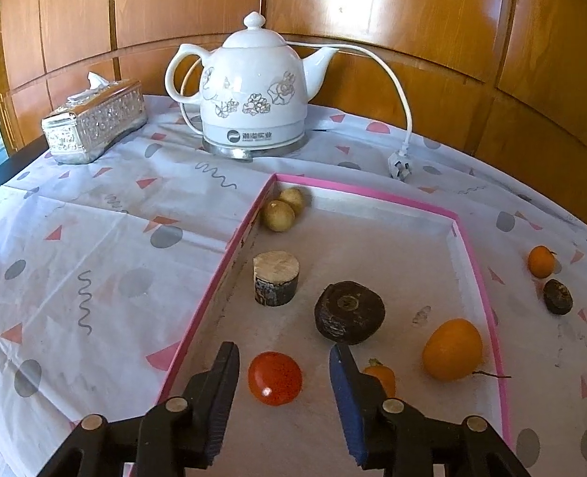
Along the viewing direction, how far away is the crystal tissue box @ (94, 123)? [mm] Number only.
350
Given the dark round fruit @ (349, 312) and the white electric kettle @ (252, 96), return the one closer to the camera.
dark round fruit
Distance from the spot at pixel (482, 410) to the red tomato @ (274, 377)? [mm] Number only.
136
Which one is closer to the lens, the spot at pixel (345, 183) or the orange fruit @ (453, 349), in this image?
orange fruit @ (453, 349)
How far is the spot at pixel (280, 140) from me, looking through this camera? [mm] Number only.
363
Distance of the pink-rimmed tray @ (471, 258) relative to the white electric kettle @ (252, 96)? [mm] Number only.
285
